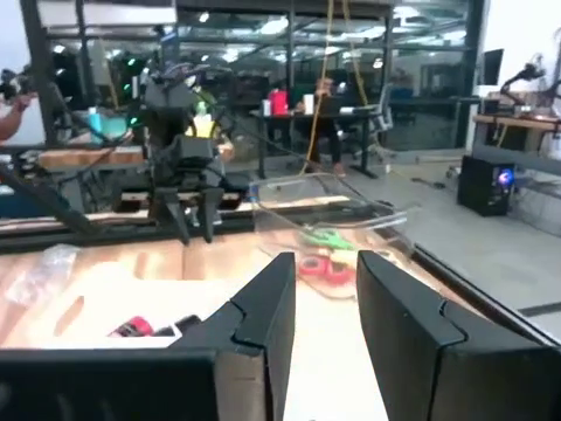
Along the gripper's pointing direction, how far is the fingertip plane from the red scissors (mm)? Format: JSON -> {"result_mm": 379}
